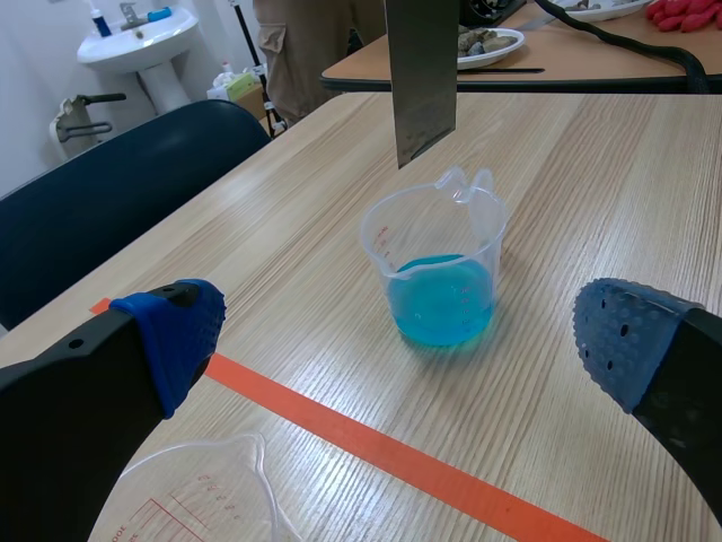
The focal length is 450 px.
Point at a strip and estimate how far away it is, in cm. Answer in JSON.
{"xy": [475, 497], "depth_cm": 23.5}
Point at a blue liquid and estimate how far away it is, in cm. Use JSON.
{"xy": [442, 305], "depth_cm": 27.7}
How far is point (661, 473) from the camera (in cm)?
22.5
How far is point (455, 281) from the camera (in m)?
0.266
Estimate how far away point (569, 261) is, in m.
0.351
